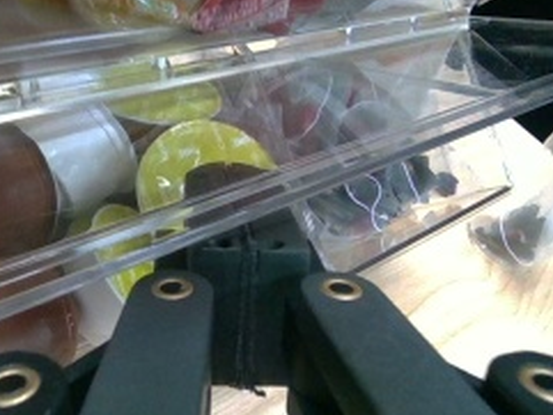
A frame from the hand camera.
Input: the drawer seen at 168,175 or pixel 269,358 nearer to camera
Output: Pixel 269,358
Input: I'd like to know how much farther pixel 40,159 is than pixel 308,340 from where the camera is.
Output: 8.2cm
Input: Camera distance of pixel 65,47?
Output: 13.1cm
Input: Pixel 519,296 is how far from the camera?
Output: 33.8cm
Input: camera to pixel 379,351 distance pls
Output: 6.6cm
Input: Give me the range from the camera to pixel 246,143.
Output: 18.2cm
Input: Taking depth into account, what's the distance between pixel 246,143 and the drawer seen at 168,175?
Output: 3.4cm
